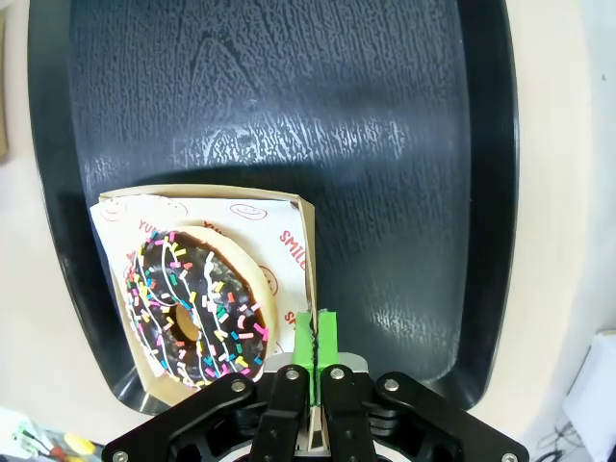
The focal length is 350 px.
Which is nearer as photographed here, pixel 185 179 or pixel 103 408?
pixel 185 179

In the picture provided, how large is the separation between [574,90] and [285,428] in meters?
0.243

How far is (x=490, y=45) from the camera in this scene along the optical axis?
0.147m

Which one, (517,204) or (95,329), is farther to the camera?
(95,329)

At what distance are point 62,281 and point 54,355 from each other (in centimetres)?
10.2

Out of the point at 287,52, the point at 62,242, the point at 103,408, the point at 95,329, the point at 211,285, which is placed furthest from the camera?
the point at 103,408

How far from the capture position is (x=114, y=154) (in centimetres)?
19.4

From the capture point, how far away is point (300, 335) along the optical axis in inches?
5.10

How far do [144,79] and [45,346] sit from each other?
27.9cm

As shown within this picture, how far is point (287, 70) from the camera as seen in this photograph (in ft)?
0.570

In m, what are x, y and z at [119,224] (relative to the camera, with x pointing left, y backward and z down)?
(0.097, -0.161, -0.008)

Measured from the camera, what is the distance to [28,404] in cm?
31.6

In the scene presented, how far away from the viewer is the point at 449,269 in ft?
0.674

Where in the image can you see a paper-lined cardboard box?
[300, 214]

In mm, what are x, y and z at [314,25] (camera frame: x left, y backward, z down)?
(-3, -164, -116)

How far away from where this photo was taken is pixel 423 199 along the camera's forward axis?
192 millimetres

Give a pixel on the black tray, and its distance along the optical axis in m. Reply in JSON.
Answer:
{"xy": [385, 144], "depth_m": 0.184}

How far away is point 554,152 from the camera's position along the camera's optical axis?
0.179 metres

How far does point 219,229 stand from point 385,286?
4.37 inches

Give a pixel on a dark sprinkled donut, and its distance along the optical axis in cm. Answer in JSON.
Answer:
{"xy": [197, 313], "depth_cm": 15.5}
